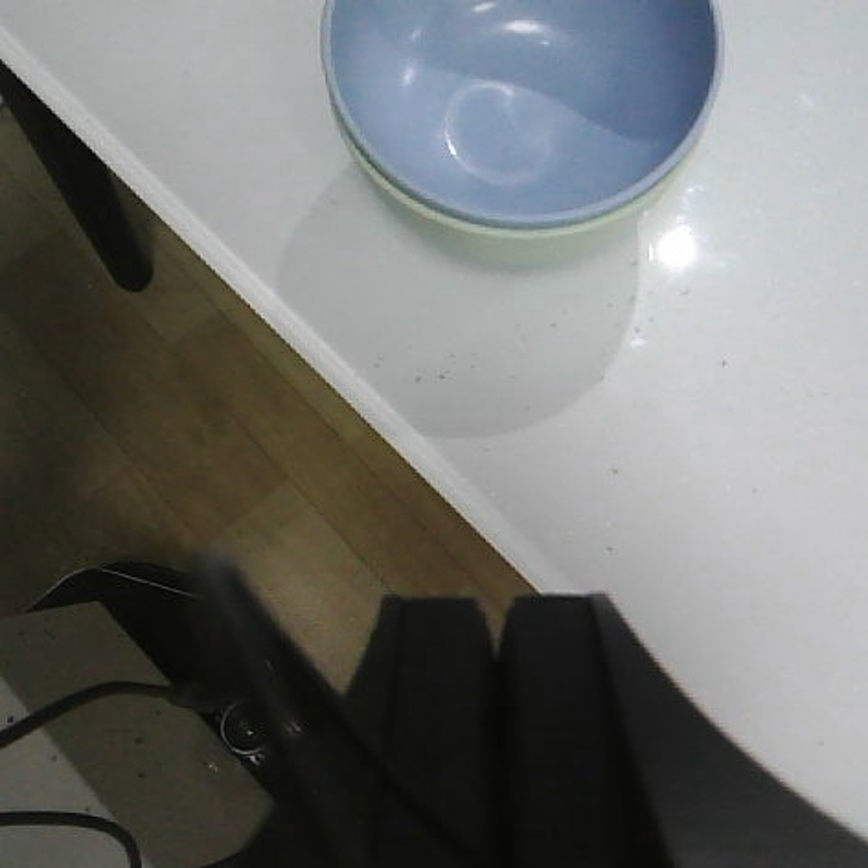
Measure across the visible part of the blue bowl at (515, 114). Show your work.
Actual size ≈ 12.1 cm
Edge pixels: (337, 114), (703, 114)
Size in pixels = 703 - 337 = 366 px
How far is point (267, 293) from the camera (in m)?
0.351
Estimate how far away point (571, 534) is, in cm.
31.7
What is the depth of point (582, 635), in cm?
10.6
